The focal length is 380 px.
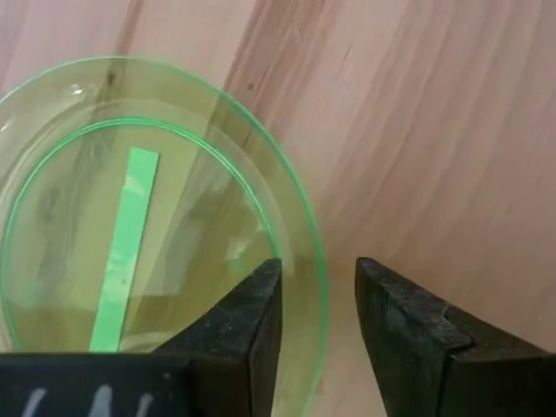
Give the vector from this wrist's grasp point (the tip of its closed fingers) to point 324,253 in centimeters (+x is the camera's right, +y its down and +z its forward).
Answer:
(0.4, -0.6, 1.3)

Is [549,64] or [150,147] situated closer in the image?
[549,64]

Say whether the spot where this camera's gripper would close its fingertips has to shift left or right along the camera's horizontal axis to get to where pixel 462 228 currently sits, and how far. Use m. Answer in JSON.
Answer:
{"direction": "right", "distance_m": 0.044}

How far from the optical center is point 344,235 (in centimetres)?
12.0

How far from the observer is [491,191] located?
109 millimetres

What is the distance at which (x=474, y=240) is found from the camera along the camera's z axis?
0.363 feet

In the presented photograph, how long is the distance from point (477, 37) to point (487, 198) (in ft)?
0.15

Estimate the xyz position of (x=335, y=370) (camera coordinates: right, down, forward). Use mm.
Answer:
(19, 53, 122)

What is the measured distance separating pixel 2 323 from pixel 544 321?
0.659 ft

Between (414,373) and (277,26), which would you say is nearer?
(414,373)

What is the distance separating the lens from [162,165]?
13.6cm

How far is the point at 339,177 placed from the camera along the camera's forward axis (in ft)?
0.39

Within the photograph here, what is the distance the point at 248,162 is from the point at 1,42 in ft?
0.38

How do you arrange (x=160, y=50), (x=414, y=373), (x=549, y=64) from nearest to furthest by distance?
(x=414, y=373)
(x=549, y=64)
(x=160, y=50)

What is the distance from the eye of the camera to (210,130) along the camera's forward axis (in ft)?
0.43

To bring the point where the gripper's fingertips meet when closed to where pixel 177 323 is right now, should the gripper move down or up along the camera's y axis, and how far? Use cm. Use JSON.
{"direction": "down", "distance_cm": 2.2}

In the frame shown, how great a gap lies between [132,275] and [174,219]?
2.8cm

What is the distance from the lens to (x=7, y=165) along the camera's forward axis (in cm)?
15.4

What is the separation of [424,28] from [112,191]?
12.0 cm

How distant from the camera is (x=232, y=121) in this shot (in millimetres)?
128

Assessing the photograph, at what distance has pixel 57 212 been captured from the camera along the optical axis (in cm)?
14.8

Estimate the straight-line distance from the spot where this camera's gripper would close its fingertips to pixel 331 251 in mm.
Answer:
15

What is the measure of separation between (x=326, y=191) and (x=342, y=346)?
0.05 meters

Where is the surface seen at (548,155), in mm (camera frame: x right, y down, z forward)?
(77, -15, 105)

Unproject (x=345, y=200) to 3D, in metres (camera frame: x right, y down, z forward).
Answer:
(0.022, -0.002, 0.120)

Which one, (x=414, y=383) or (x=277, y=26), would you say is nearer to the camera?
(x=414, y=383)

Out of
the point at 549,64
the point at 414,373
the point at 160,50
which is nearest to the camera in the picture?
the point at 414,373
